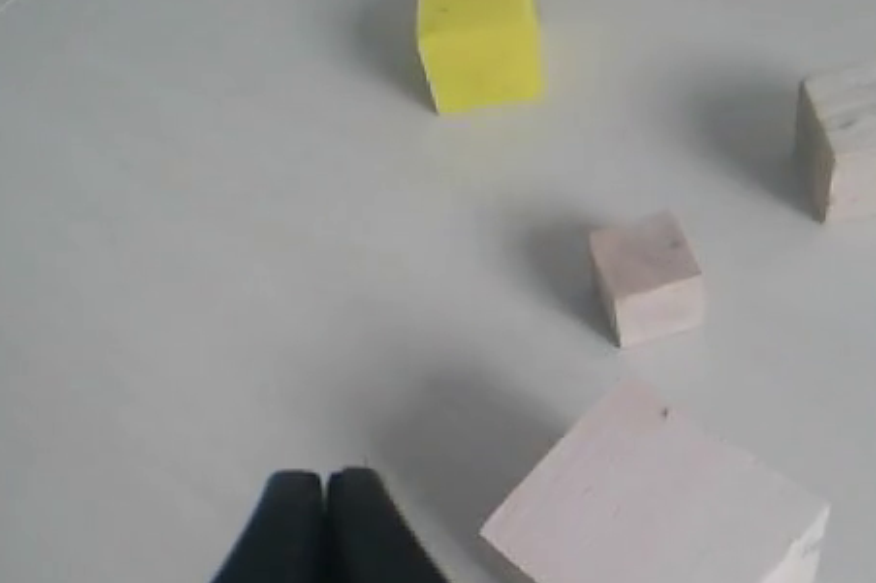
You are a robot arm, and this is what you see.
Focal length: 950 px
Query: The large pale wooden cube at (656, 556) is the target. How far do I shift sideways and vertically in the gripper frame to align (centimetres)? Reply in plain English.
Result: Go 11.2 cm right and 12.2 cm down.
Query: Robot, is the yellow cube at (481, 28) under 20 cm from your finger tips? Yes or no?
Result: No
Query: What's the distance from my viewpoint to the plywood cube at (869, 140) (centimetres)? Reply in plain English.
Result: It's 41.3 cm away.
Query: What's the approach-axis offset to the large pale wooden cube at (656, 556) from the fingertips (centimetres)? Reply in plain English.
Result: 16.0 cm from the fingertips.
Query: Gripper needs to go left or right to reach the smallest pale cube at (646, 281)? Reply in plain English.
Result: The smallest pale cube at (646, 281)? right.
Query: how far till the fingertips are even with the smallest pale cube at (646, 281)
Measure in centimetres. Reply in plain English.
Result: 28.8 cm or so.
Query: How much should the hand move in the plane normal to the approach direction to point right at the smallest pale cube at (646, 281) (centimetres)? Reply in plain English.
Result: Shift 14.7 cm right and 7.4 cm down.
